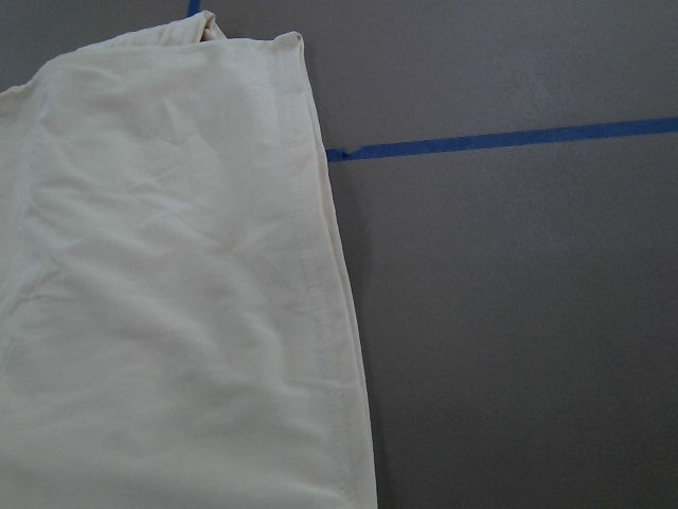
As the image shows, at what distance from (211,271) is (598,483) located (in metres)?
0.237

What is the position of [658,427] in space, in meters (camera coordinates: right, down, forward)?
(0.153, 0.084, 0.235)

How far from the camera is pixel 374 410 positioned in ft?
0.860

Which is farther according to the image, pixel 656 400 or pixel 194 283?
pixel 194 283

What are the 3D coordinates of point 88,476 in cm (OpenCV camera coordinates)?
(-13.4, 11.9, 25.9)

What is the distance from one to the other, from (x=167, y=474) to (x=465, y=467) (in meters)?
0.155

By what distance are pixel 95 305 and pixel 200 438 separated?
0.106m

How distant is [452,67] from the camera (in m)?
0.336

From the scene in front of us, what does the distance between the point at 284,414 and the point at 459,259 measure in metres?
0.132

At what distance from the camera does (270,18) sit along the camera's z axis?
0.386 m

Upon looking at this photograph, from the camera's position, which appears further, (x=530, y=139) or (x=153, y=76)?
(x=153, y=76)

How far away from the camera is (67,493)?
0.844 ft

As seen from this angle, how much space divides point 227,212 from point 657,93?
11.04 inches

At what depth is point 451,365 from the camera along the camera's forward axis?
10.37 inches

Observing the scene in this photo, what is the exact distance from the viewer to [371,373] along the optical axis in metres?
0.270

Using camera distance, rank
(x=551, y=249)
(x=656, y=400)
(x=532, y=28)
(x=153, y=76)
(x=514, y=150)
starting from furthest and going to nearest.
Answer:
(x=153, y=76) > (x=532, y=28) > (x=514, y=150) > (x=551, y=249) > (x=656, y=400)

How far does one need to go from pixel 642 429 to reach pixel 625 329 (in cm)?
4.9

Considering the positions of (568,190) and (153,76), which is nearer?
(568,190)

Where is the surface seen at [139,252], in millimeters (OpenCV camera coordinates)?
(-128, 0, 312)

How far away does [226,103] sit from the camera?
0.352m

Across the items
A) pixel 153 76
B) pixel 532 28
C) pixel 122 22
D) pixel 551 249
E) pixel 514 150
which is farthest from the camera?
pixel 122 22

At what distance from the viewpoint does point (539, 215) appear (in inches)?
11.24

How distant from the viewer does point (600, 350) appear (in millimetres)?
253
